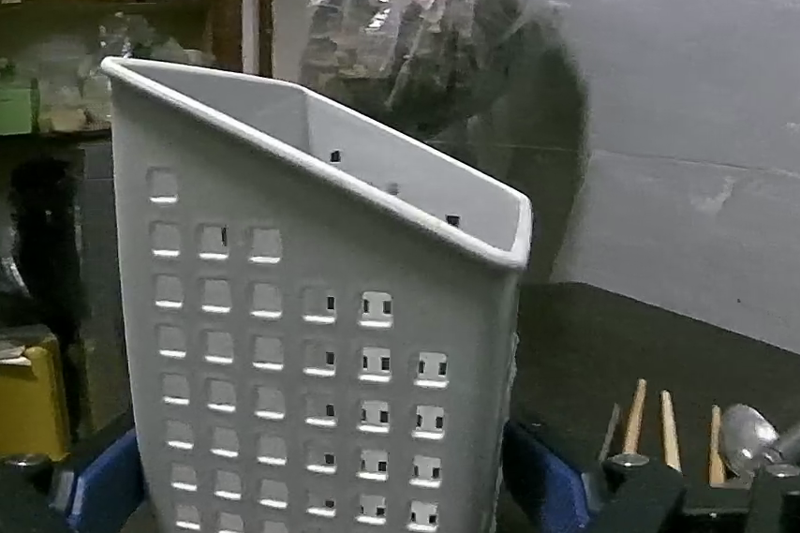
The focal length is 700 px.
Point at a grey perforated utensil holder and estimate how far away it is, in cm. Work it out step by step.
Location: (319, 278)
Edges: (126, 338), (513, 338)
Span in the image = 513 − 126 = 387 px
True span ≈ 7.1 cm
Distance = focal length × true span / span in the image = 700 × 7.1 / 387 = 12.8 cm
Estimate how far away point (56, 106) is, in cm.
193.7
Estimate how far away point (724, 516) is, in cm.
9.0
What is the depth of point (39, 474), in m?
0.11
